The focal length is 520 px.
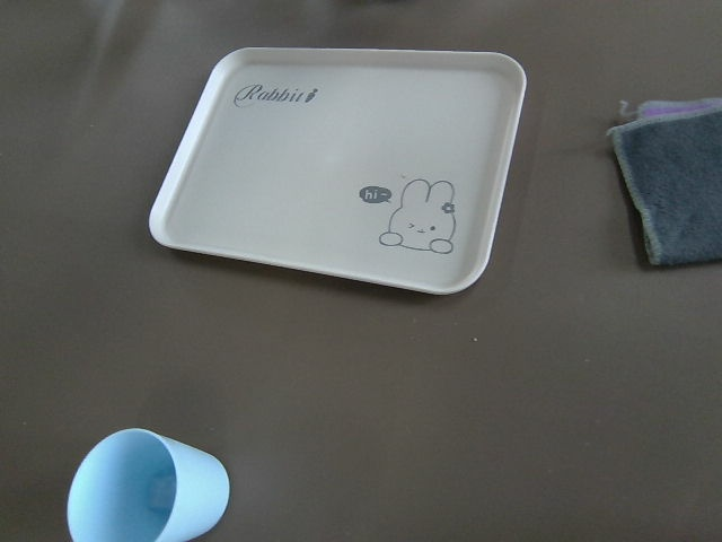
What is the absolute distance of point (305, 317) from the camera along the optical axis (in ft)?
1.359

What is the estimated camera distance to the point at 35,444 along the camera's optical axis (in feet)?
1.425

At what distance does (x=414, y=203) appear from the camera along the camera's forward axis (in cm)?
42.5

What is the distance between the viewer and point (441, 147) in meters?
0.438

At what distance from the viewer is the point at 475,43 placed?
470mm

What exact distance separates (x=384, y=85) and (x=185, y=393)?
1.044 ft

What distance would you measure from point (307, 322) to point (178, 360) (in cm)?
11.4

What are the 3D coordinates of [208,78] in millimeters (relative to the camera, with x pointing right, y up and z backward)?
(-160, 198, -543)

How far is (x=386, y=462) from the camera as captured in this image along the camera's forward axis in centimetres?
35.9

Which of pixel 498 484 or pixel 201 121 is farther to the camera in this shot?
pixel 201 121

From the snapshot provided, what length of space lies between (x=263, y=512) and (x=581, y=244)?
29.7 centimetres

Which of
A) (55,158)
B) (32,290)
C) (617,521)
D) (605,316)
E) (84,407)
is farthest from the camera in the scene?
(55,158)

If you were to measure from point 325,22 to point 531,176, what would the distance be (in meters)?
0.274

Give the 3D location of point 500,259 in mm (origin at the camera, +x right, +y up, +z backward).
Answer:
(103, 8, -391)

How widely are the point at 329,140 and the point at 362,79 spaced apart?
6.9 cm

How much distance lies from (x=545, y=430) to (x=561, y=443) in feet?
0.039

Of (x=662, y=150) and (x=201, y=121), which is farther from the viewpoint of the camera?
(x=201, y=121)

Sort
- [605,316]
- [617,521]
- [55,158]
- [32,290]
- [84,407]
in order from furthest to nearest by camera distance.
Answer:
[55,158] > [32,290] > [84,407] > [605,316] > [617,521]

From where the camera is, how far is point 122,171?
0.525 meters

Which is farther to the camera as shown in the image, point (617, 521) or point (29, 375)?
point (29, 375)

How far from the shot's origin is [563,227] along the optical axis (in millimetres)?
387

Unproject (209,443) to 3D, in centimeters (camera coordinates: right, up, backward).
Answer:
(-11.6, -13.2, -39.6)

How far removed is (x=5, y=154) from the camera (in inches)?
22.91
